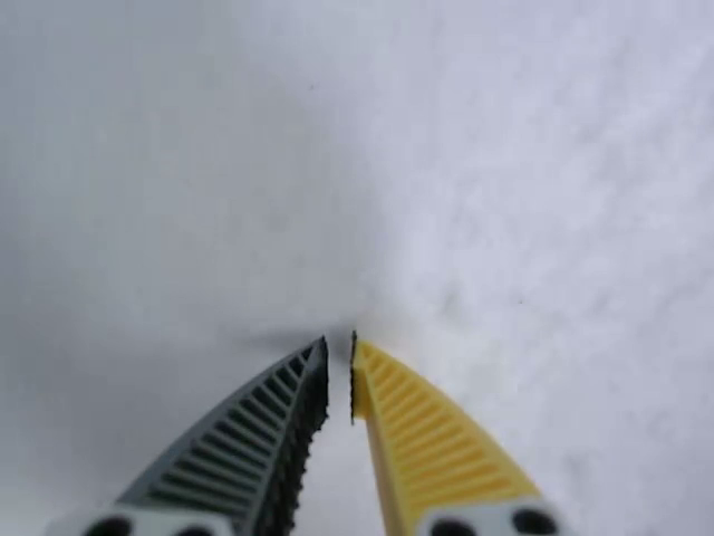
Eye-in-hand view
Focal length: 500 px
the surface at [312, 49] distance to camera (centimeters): 11.3
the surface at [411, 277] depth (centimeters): 12.5
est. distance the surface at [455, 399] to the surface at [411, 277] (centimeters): 3.5
